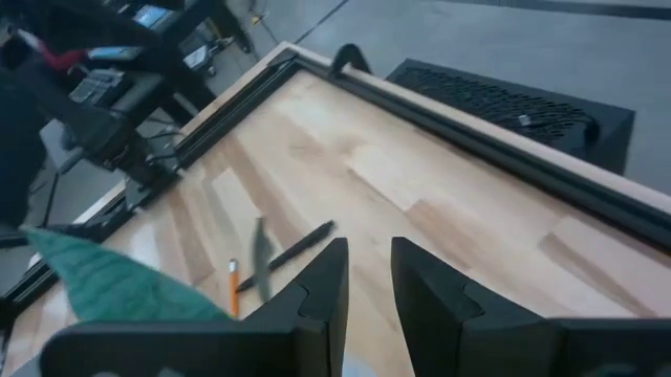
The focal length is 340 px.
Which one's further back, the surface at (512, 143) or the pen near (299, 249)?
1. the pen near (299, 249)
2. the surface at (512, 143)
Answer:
1
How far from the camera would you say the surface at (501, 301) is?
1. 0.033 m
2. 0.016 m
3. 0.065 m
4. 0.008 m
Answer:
3
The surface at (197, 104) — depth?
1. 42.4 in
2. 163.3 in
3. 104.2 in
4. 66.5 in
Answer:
1
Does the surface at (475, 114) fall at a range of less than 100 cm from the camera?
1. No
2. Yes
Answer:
2
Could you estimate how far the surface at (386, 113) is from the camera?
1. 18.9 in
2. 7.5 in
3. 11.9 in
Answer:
1
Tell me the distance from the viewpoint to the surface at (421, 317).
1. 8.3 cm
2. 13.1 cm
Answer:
1
